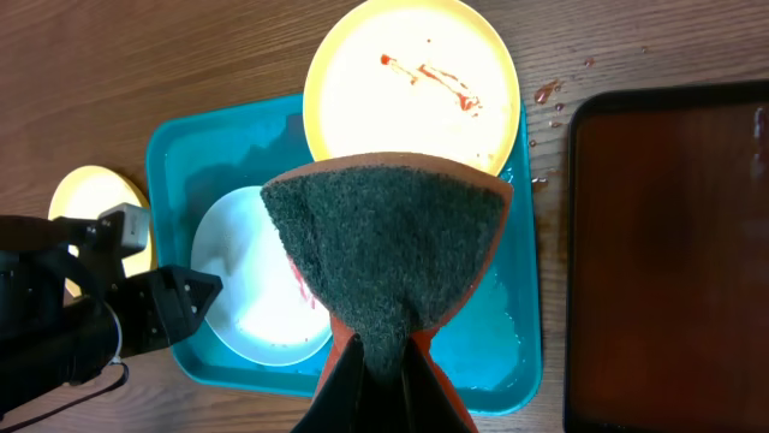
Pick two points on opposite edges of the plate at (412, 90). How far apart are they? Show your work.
Actual span ≈ 17.9 cm
Opposite edges: (308, 74), (518, 91)
Span in the image = √((518 − 308)² + (91 − 74)²) = 211 px
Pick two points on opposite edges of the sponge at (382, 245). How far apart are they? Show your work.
Actual span ≈ 4.8 cm
Opposite edges: (315, 293), (485, 173)
Span in the image = √((485 − 315)² + (293 − 173)²) = 208 px
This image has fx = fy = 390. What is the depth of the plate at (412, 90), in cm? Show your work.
Distance from the camera = focal length × actual span / span in the image = 390 × 17.9 / 211 = 33.1 cm
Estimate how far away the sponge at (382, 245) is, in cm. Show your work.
Distance from the camera = focal length × actual span / span in the image = 390 × 4.8 / 208 = 9.0 cm
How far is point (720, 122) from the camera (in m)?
0.277
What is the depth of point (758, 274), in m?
0.278
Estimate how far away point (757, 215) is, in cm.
27.5
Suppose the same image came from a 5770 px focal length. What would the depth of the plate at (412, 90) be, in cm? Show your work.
Distance from the camera = focal length × actual span / span in the image = 5770 × 17.9 / 211 = 489.5 cm
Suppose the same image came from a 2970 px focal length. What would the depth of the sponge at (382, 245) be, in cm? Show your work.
Distance from the camera = focal length × actual span / span in the image = 2970 × 4.8 / 208 = 68.5 cm
